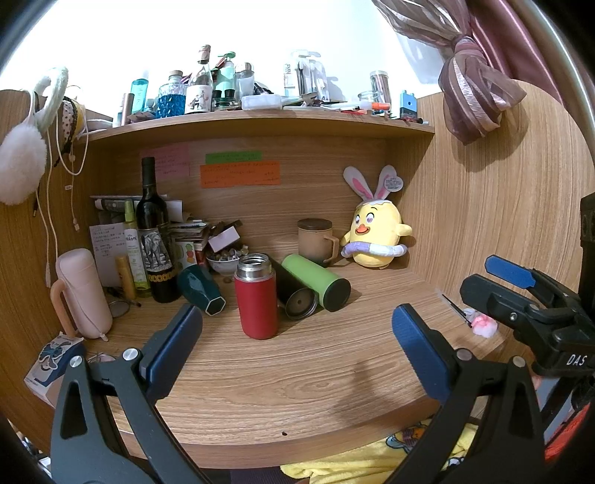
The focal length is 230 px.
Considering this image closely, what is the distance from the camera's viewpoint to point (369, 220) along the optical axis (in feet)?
1.768

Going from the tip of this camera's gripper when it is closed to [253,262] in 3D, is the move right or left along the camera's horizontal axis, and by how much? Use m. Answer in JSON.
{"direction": "left", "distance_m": 0.060}

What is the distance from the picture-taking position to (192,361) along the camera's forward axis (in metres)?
0.270

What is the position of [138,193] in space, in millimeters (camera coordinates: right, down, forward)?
(-420, -129, 496)

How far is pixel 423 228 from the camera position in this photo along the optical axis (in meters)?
0.495

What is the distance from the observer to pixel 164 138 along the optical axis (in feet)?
1.328

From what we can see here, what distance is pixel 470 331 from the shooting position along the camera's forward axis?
11.64 inches

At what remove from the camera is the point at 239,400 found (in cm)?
21.6

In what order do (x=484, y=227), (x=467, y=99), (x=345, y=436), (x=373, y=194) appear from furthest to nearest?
(x=373, y=194) → (x=484, y=227) → (x=467, y=99) → (x=345, y=436)

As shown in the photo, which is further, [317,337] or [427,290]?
[427,290]

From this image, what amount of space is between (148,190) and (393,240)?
54.6cm

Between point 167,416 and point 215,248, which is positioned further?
point 215,248

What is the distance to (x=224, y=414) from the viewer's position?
0.194 m

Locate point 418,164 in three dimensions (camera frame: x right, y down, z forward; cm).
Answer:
(29.8, -18.9, 47.9)

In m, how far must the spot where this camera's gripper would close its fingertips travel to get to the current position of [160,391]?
0.089

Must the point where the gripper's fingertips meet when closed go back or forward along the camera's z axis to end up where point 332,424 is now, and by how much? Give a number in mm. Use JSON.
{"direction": "forward", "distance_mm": 54}

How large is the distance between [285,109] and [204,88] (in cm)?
15.8

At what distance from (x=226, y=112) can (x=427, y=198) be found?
460 mm

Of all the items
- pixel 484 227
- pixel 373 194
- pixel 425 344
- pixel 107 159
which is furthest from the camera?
pixel 373 194

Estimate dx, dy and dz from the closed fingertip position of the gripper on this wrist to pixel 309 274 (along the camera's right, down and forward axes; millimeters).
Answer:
(25, 28, 300)

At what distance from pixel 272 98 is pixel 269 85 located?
0.933 feet

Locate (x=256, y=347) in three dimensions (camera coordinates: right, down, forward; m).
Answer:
(-0.059, 0.157, 0.312)

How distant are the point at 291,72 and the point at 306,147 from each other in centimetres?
21.3

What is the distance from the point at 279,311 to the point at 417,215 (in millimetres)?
399

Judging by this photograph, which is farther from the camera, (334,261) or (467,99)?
(334,261)

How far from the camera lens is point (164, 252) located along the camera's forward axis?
0.387m

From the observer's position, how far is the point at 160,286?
39.3 cm
